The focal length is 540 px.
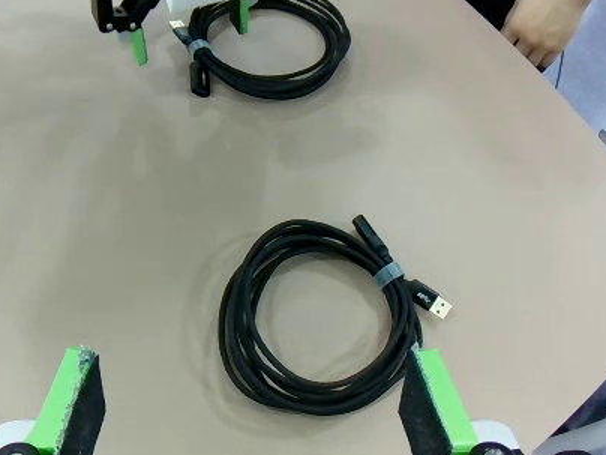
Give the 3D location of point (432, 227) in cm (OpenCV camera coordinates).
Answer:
(10.2, 0.0, 41.8)

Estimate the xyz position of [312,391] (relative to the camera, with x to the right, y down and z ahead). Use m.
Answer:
(0.007, 0.099, 0.319)

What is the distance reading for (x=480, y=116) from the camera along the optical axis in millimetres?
487

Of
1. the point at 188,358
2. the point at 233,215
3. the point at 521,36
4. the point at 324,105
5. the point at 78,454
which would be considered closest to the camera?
the point at 78,454

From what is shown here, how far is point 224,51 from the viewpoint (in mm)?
479

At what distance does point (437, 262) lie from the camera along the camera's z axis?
1.328 feet

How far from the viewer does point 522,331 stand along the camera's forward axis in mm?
387

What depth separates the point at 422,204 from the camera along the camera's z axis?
1.403ft

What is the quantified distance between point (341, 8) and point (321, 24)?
0.155ft

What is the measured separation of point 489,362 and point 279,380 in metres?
0.16

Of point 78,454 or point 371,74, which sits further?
point 371,74

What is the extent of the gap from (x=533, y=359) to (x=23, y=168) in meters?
0.42

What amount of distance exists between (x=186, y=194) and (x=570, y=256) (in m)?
0.32

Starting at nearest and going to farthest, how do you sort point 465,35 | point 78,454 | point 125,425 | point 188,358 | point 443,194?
point 78,454 → point 125,425 → point 188,358 → point 443,194 → point 465,35

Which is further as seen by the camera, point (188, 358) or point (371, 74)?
point (371, 74)

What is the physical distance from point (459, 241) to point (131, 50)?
335 mm

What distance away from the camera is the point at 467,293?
15.58 inches

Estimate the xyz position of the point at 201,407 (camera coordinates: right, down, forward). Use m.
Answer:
(-0.062, 0.115, 0.327)

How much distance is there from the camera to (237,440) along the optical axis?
321mm

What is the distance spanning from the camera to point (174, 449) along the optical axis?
31.1 cm

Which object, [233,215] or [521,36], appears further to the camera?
[521,36]

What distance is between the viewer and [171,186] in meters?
0.40

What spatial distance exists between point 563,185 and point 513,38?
0.31 m
